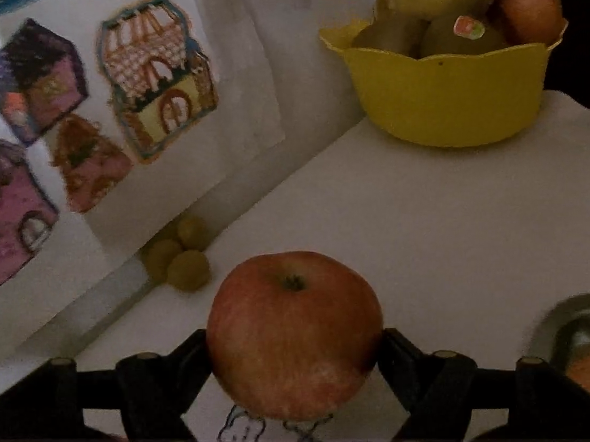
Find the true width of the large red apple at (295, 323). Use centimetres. I'd say 5.4 centimetres.
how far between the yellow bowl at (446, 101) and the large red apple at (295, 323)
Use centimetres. The distance is about 22.2 centimetres.
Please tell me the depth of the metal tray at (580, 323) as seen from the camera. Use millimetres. Around 158 millimetres.
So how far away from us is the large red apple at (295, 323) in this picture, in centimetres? 11.0 centimetres.
